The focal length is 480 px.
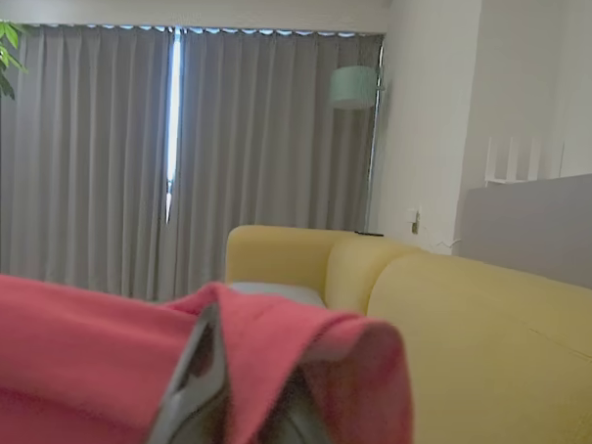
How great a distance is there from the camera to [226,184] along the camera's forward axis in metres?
3.609

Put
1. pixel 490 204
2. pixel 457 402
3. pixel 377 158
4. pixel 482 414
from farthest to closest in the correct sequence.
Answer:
pixel 377 158 → pixel 490 204 → pixel 457 402 → pixel 482 414

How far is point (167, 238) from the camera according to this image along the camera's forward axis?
3.601 m

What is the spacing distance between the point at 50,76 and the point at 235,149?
1.520 meters

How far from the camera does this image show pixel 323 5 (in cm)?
356.2

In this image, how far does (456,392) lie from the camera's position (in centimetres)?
71.7

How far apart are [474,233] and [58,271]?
3092mm

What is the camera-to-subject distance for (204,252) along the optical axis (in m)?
3.603

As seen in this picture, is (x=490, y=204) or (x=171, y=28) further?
(x=171, y=28)

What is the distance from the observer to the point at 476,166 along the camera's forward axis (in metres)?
1.732

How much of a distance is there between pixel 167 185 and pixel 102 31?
48.53 inches

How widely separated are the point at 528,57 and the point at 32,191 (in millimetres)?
3356

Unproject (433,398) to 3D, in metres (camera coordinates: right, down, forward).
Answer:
(0.226, 0.291, 0.797)

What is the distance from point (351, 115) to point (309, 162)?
437mm

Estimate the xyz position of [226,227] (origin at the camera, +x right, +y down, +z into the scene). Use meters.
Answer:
(-0.525, 0.040, 3.608)

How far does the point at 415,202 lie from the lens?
230.6cm

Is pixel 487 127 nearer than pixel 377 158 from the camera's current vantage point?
Yes

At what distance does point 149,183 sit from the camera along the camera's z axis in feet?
11.807

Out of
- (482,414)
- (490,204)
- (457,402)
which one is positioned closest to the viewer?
(482,414)

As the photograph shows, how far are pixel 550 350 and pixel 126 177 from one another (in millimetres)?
3450

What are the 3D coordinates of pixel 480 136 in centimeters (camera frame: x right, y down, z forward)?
(60.8, -27.8, 173.2)

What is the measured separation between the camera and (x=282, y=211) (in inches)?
142.30

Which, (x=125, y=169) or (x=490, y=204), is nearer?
(x=490, y=204)
